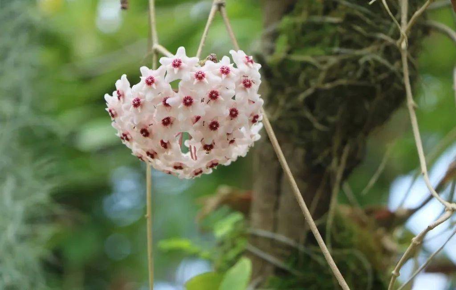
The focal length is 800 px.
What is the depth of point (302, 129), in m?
0.57
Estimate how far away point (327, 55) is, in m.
0.56
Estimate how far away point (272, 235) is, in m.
0.58
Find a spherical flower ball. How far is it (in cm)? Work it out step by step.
Location: (189, 112)
Endpoints: (112, 126), (262, 100)
Apparent size = √((262 - 112)² + (126 - 100)²) = 152 px
True size ≈ 8.2 cm
Distance from the camera = focal length · true size / apparent size = 800 · 8.2 / 152 = 43.2 cm
